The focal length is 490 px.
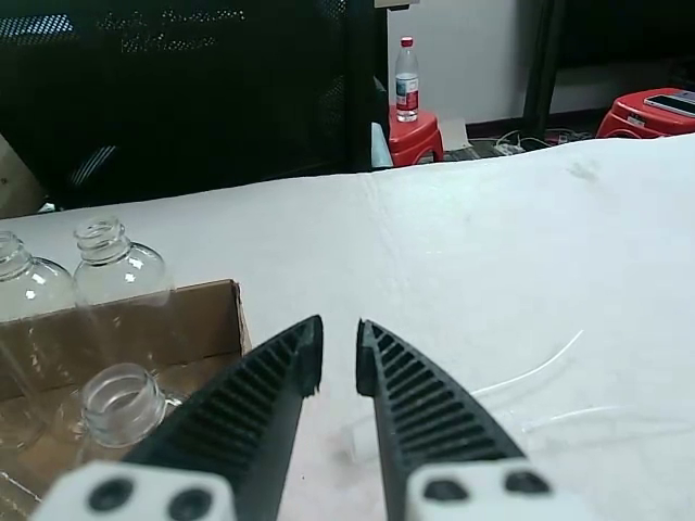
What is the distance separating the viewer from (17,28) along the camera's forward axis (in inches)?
17.48

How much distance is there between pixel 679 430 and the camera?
0.232 meters

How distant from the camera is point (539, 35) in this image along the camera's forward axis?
190.3 centimetres

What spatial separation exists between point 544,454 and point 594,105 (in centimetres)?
229.7

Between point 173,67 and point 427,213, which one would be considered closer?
point 427,213

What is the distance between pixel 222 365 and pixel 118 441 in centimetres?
6.4

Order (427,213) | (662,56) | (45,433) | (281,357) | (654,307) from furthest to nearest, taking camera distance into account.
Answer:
(662,56) > (427,213) > (654,307) > (45,433) > (281,357)

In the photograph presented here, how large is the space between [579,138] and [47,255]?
7.066 feet

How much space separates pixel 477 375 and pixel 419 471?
0.648ft

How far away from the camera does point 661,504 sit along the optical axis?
205 mm

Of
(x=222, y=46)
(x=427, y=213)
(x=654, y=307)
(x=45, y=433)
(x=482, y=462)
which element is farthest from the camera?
(x=222, y=46)

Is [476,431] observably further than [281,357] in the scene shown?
No

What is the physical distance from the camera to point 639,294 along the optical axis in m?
0.308

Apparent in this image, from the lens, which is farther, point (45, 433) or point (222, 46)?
point (222, 46)

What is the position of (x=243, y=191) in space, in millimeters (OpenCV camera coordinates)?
(-105, -64, 452)

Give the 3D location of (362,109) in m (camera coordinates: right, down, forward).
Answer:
(0.006, -0.184, 0.593)

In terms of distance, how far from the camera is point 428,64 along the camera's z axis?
1.992 meters

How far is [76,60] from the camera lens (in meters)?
0.473

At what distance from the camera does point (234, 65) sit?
50.5 centimetres

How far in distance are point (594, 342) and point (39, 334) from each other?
0.928 feet

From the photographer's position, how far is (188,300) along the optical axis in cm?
25.8

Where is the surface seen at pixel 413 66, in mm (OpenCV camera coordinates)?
(148, -512, 1293)

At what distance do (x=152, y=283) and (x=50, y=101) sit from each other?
1.373 feet
